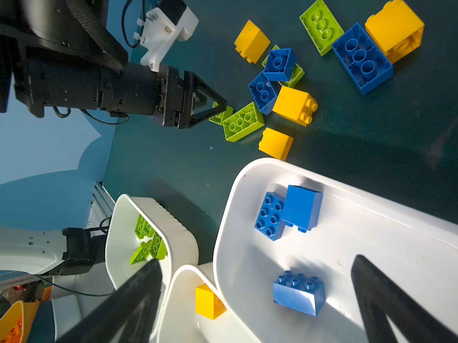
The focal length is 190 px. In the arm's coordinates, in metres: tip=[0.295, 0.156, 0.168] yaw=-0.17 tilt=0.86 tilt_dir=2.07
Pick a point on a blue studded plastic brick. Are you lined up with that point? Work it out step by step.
Blue studded plastic brick: pixel (370, 69)
Where the gripper would land if lowered vertically: (330, 226)
Offset right in the image ≈ 0.055 m
Offset up in the image ≈ 0.154 m
Image right, in the arm's axes = (cos(yaw), sin(yaw)) = (cos(-0.17), sin(-0.17)) = (0.986, -0.169)
Image up, in the arm's axes = (-sin(yaw), cos(yaw)) = (0.169, 0.986)
Move = offset right × image right + offset up × image up = 0.055 × (0.986, -0.169) + 0.154 × (0.169, 0.986) = (0.080, 0.143) m
Goal = tip + move = (0.295, 0.156) + (0.080, 0.143) = (0.375, 0.299) m
Length of the move = √(0.080² + 0.143²) = 0.164 m
Lined up (within 0.02 m)? 0.164 ≥ 0.02, so no
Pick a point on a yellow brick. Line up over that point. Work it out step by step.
Yellow brick: pixel (252, 42)
Where the gripper would land if lowered vertically: (330, 226)
Offset right in the image ≈ -0.090 m
Offset up in the image ≈ 0.246 m
Image right, in the arm's axes = (cos(yaw), sin(yaw)) = (cos(-0.17), sin(-0.17)) = (0.986, -0.169)
Image up, in the arm's axes = (-sin(yaw), cos(yaw)) = (0.169, 0.986)
Move = offset right × image right + offset up × image up = -0.090 × (0.986, -0.169) + 0.246 × (0.169, 0.986) = (-0.047, 0.258) m
Goal = tip + move = (0.295, 0.156) + (-0.047, 0.258) = (0.248, 0.414) m
Length of the move = √((-0.047)² + 0.258²) = 0.262 m
Lined up before the move (within 0.02 m)? 0.262 ≥ 0.02, so no
